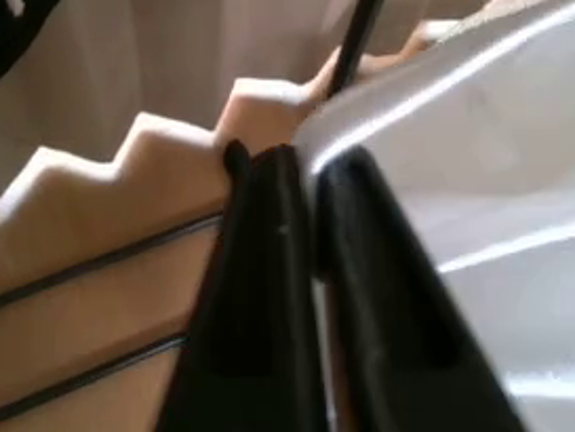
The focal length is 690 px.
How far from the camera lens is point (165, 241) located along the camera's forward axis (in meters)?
1.11

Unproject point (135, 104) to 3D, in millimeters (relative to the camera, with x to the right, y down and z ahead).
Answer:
(-249, -183, 1097)

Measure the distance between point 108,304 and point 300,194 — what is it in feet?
3.30

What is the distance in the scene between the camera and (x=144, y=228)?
1.12m

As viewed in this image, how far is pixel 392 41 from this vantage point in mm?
1262

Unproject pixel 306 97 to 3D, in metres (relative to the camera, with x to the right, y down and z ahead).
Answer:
(0.033, -0.219, 1.256)

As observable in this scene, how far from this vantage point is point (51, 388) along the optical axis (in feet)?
3.27

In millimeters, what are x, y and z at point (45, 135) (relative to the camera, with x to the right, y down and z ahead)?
(-383, -127, 1050)

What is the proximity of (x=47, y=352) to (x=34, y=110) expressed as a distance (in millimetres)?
368

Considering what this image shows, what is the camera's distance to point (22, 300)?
1052 millimetres

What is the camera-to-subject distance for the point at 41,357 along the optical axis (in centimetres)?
102.1

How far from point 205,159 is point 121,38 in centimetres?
30.9

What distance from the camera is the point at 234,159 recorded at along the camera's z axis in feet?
3.82

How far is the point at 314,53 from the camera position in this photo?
3.870 ft

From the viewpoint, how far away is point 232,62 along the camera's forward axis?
1.09m
